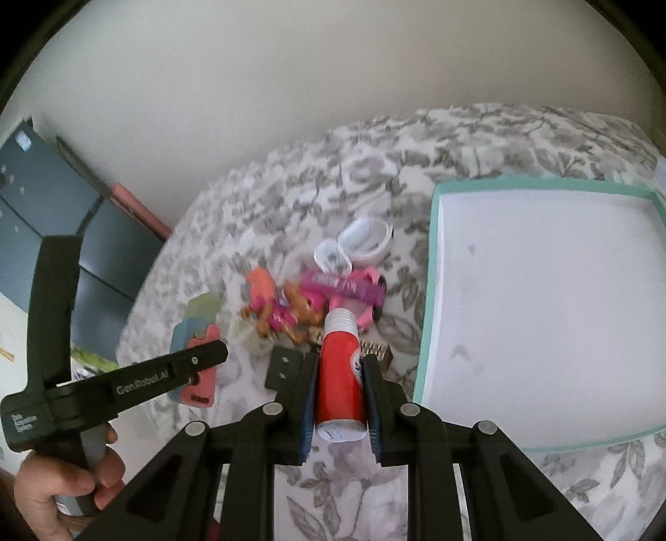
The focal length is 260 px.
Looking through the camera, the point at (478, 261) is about 0.203 metres away.
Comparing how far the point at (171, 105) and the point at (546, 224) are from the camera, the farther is the point at (171, 105).
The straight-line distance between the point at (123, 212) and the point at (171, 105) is 0.960 metres.
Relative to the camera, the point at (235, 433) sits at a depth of 0.067 metres.
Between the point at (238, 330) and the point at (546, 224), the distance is 0.323 metres.
